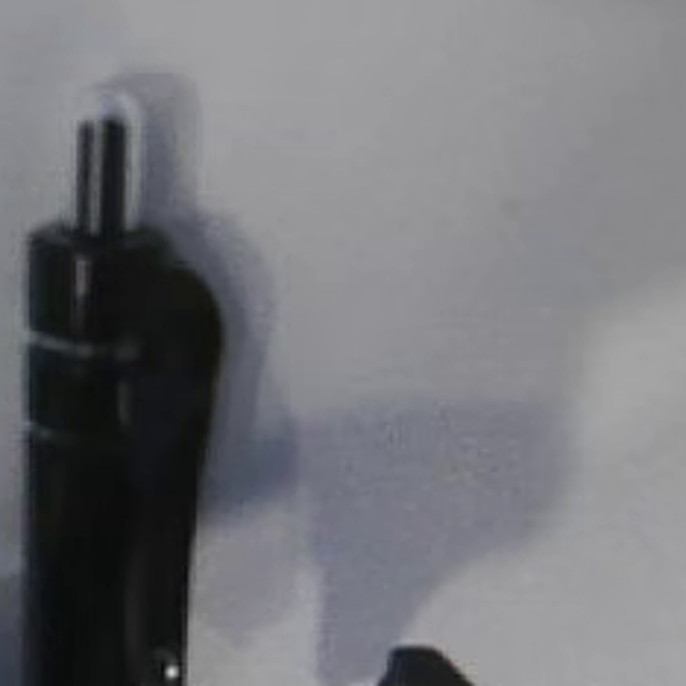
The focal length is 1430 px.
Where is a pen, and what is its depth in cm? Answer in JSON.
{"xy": [121, 315], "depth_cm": 11.6}
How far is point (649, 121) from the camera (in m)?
0.123
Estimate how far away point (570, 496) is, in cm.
13.3
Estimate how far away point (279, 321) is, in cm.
12.5
